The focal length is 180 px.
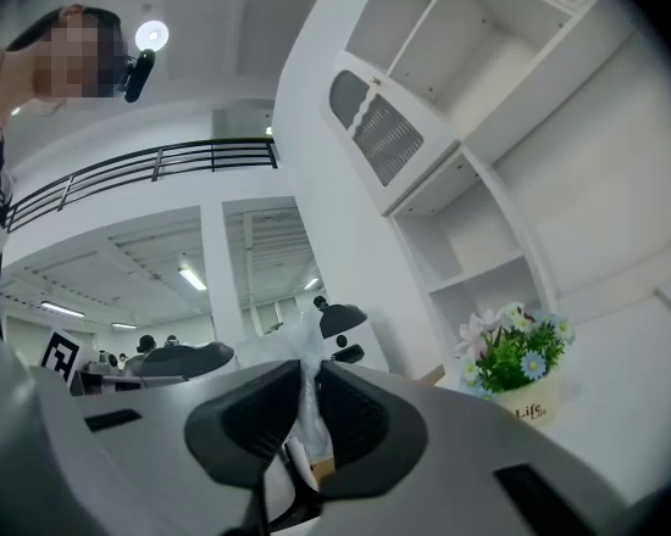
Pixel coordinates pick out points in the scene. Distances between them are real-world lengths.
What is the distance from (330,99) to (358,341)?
42.48 inches

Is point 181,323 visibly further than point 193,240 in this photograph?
Yes

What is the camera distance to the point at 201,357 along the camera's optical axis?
55.2 cm

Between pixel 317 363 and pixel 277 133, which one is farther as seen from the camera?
pixel 277 133

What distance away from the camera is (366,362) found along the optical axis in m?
0.781

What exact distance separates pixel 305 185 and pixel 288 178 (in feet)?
1.877

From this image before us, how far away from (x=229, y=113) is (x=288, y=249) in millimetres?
3130

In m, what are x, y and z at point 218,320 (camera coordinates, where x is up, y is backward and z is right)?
(-0.419, -1.229, -0.900)

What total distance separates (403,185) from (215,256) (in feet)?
5.055

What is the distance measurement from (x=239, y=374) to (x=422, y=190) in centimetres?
53.2

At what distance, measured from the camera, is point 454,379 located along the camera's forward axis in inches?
16.07

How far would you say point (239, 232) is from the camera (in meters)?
2.434

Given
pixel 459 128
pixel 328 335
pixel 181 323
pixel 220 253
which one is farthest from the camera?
pixel 181 323

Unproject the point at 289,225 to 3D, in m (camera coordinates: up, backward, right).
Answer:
(0.718, -2.992, -0.766)

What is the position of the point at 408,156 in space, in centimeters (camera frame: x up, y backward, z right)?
(29.1, -43.1, 19.6)

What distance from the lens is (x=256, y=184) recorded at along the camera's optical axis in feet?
6.038

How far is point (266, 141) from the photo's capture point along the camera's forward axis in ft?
8.051

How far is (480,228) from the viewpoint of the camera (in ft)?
1.752

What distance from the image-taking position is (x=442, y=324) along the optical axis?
0.470m

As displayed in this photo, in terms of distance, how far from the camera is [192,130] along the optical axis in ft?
7.104

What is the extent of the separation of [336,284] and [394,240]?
0.742 m

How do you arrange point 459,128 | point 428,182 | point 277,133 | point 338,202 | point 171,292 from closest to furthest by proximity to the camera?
point 459,128
point 428,182
point 338,202
point 277,133
point 171,292

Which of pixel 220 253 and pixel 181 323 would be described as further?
pixel 181 323
